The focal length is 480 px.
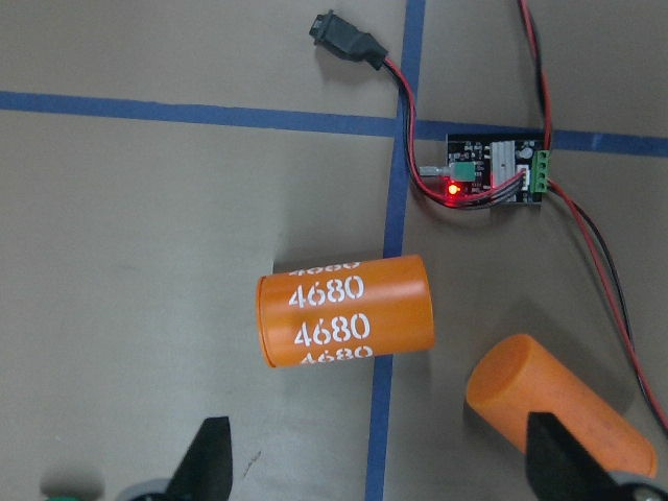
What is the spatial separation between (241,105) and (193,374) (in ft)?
0.49

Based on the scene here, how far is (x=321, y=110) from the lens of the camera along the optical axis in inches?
10.10

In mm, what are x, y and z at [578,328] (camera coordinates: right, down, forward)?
(130, 41, 260)

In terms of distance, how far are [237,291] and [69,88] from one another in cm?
14.2

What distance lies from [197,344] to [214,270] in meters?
0.04

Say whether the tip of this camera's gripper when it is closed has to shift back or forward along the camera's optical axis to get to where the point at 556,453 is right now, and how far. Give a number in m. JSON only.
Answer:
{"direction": "back", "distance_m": 0.036}

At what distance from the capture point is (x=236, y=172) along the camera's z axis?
0.26 meters

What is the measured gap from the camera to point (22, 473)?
10.92 inches

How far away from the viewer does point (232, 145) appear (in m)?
0.26

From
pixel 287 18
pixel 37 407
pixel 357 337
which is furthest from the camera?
pixel 37 407

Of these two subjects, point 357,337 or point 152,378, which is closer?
point 357,337

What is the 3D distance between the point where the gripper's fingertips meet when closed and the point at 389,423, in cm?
11.5

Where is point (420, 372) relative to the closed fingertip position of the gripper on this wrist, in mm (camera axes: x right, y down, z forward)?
(33, 8, 105)

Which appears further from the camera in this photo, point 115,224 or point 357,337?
point 115,224

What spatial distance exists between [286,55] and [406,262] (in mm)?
127

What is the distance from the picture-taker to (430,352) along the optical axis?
264mm

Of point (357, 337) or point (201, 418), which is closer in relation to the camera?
point (357, 337)

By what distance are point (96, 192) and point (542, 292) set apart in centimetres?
24.7

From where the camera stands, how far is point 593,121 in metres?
0.25

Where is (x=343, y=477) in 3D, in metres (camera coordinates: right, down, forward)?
(0.004, 0.126, 0.271)

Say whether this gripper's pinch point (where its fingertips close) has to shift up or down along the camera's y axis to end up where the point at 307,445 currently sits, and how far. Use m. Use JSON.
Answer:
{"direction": "down", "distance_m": 0.050}

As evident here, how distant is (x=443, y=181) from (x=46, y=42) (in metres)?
0.23

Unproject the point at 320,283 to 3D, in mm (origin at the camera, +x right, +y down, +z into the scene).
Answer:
(-7, 14, 225)

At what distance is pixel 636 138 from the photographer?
0.822 ft

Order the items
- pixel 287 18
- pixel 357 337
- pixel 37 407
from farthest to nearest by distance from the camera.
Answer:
pixel 37 407 → pixel 287 18 → pixel 357 337

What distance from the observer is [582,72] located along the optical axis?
0.25 meters

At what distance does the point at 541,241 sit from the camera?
257 millimetres
